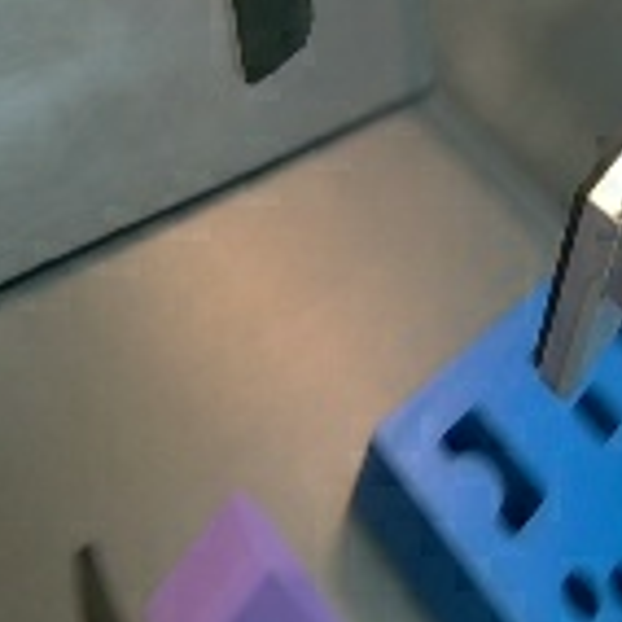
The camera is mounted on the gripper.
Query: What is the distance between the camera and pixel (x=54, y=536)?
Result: 328 millimeters
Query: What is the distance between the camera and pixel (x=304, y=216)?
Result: 479 millimeters
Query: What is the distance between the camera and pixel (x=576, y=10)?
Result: 503 millimeters
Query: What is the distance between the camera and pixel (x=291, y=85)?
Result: 505 millimeters
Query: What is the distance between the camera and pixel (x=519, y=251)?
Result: 507 millimeters
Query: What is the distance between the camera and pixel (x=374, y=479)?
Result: 341 millimeters
